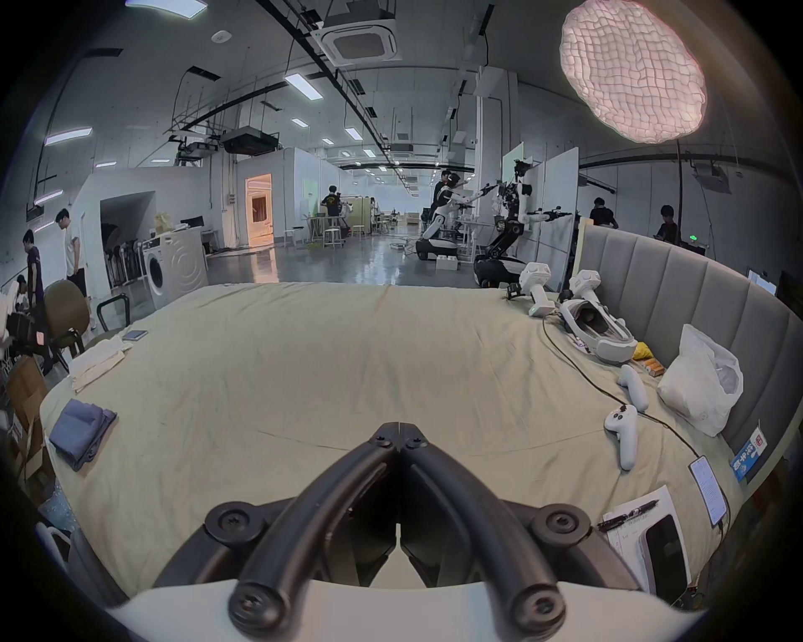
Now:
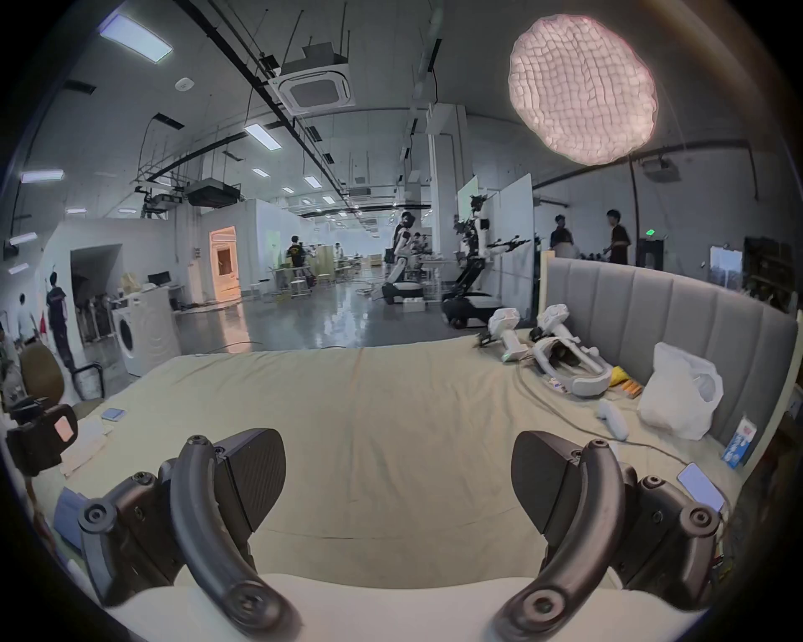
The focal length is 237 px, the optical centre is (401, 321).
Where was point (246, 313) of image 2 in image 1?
[278, 258]
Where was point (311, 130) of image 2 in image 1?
[354, 82]
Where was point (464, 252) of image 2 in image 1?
[503, 216]
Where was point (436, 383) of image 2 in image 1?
[459, 322]
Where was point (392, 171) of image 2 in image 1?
[437, 130]
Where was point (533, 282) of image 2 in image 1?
[569, 258]
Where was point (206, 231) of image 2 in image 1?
[242, 178]
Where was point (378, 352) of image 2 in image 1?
[405, 290]
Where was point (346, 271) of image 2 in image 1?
[382, 225]
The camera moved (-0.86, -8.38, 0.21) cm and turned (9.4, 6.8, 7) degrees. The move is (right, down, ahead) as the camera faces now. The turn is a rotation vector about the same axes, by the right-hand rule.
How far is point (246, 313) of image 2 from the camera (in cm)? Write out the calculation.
Match in image 1: (278, 258)
Lens distortion: too large to triangulate
Estimated depth ≈ 417.5 cm
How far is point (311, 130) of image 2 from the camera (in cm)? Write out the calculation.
Match in image 1: (354, 82)
Lens distortion: too large to triangulate
Estimated depth ≈ 476.5 cm
